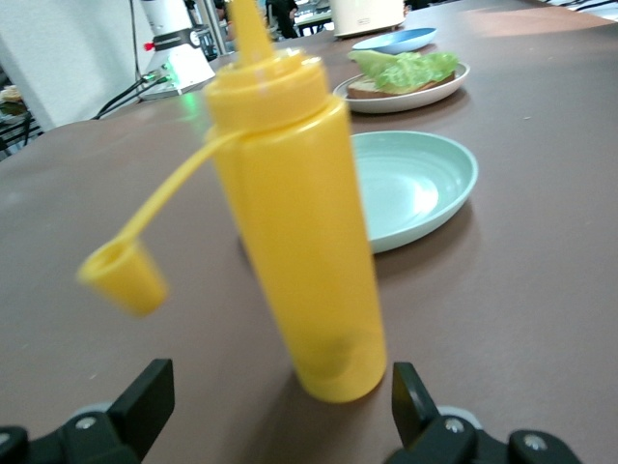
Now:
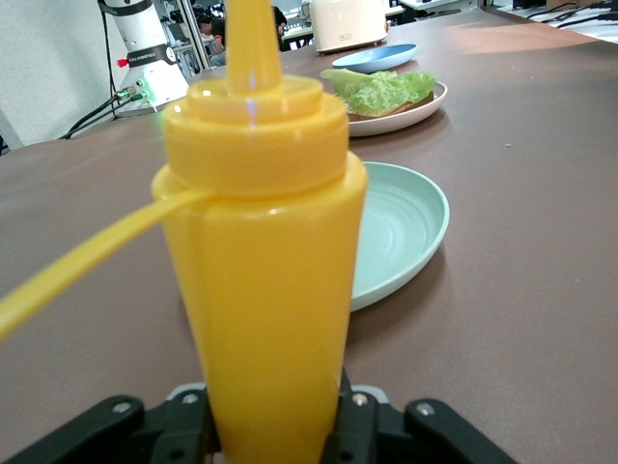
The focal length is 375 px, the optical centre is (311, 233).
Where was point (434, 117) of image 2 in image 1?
[456, 94]
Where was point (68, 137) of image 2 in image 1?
[98, 118]
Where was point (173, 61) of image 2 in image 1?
[197, 45]
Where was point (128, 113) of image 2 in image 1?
[154, 96]
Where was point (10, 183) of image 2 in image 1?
[52, 159]
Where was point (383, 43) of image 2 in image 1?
[401, 27]
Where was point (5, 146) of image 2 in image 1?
[35, 127]
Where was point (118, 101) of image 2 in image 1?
[143, 85]
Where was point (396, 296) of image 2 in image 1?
[431, 238]
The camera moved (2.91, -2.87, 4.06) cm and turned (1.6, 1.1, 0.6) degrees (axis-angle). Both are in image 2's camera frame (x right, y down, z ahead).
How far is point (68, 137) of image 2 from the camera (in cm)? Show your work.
In image 1: (98, 118)
Lens distortion: small
Corrected for the turn = (98, 118) rotated by (-1.6, -1.1, -0.6) degrees = (89, 130)
Shift in x = 89 − 68 = 21 px
Pixels from centre = 89 − 311 = -222 px
Depth = (focal length × move right − pixels from centre × move ahead) / shift = (375 × 2.91 − (-222) × 4.06) / 21 = (1091.25 − (-901.32)) / 21 = 1992.57 / 21 = 94.9 cm
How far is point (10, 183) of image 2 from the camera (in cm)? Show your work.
In image 1: (52, 159)
Lens distortion: small
Corrected for the turn = (52, 159) rotated by (-1.6, -1.1, -0.6) degrees = (42, 172)
Shift in x = 42 − 10 = 32 px
Pixels from centre = 42 − 311 = -269 px
Depth = (focal length × move right − pixels from centre × move ahead) / shift = (375 × 2.91 − (-269) × 4.06) / 32 = (1091.25 − (-1092.14)) / 32 = 2183.39 / 32 = 68.2 cm
